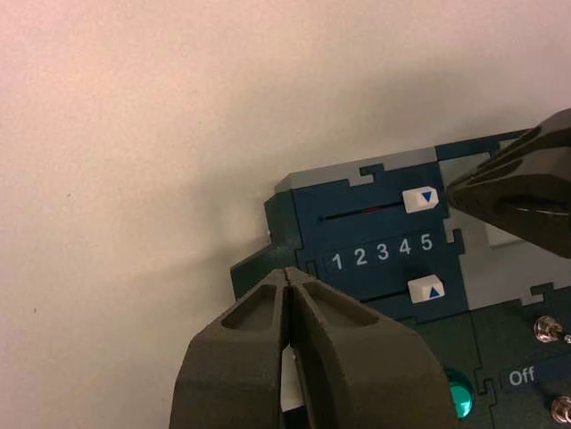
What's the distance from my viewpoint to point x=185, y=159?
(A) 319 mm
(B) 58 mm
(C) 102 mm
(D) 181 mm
A

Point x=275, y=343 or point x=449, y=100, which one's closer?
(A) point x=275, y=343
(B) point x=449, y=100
A

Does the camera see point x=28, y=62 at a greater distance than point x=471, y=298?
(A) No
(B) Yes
B

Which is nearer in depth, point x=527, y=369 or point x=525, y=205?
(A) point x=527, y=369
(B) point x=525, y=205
B

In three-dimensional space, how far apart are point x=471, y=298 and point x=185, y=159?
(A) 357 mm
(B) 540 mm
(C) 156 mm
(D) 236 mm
D

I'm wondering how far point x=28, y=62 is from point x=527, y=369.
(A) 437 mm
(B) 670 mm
A

